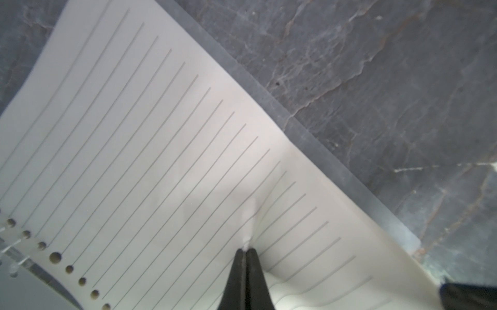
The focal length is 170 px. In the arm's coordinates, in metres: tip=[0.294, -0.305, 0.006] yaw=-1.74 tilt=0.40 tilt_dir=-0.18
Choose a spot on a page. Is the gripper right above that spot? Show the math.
Page: pixel (152, 173)
Where the gripper would land: (247, 251)
Offset right in the picture ~ -0.051 m
Offset up in the picture ~ 0.042 m
Picture right, in the arm's axes = (cos(yaw), sin(yaw)) = (cos(-1.74), sin(-1.74)) = (-0.168, -0.986)
Picture up, in the arm's axes = (-sin(yaw), cos(yaw)) = (0.986, -0.168)
Move = offset right * picture right + offset up * picture up = -0.051 * (-0.168, -0.986) + 0.042 * (0.986, -0.168) = (0.050, 0.043) m
Target = tip + move = (0.294, -0.305) + (0.050, 0.043) = (0.344, -0.262) m
Length of the move = sqrt(0.050**2 + 0.043**2) = 0.066 m
Lined up (within 0.02 m)? 0.066 >= 0.02, so no
